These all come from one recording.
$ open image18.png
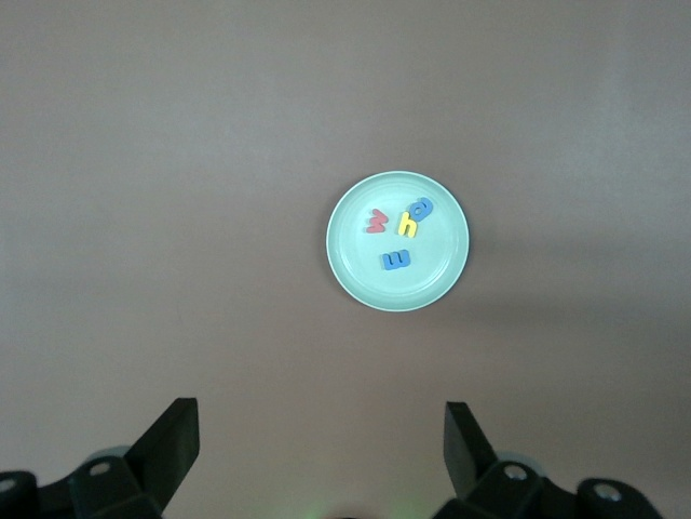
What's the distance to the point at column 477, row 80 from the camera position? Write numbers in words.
five hundred sixty-seven millimetres

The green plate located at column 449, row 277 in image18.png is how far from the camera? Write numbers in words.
five hundred ninety-eight millimetres

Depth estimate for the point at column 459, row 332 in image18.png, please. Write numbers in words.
six hundred thirty-three millimetres

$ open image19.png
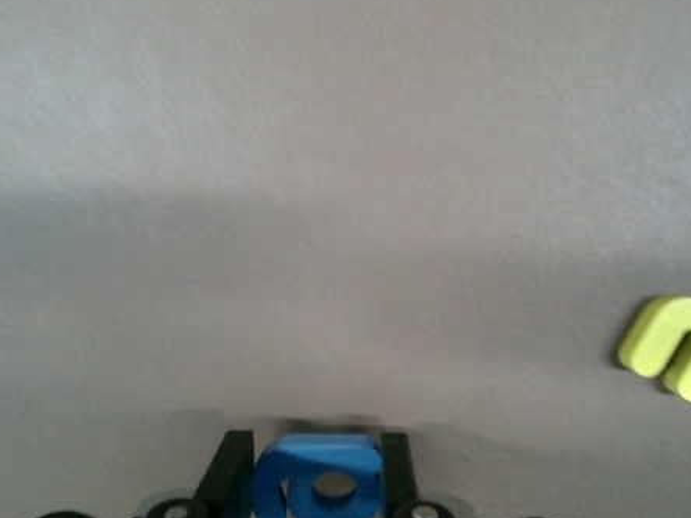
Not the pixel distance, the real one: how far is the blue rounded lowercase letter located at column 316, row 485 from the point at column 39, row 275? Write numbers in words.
ninety-nine millimetres

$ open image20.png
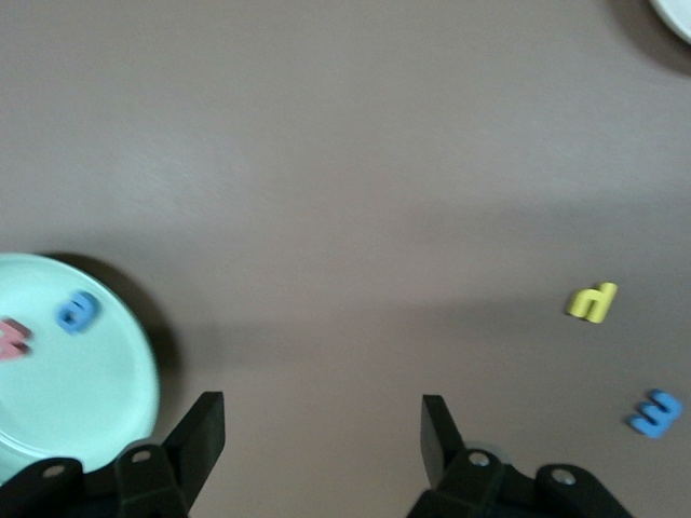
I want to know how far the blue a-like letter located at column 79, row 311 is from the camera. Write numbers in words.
three hundred thirty-one millimetres

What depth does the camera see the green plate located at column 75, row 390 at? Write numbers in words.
three hundred forty-nine millimetres

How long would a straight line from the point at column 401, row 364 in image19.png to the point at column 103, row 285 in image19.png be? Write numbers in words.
eighty-eight millimetres

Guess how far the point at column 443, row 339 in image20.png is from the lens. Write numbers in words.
three hundred forty millimetres

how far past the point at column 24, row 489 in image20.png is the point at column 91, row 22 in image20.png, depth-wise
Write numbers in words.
two hundred sixteen millimetres

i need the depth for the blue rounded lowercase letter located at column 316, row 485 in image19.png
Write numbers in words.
one hundred sixty-one millimetres

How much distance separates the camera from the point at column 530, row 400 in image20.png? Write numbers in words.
three hundred forty-six millimetres

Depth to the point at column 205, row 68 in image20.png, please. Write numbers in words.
three hundred thirteen millimetres

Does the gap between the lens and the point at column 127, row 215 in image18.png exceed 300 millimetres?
yes

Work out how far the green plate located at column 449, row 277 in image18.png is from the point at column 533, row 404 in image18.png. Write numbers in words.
two hundred forty-eight millimetres

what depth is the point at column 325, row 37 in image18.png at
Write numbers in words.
five hundred seventy-one millimetres

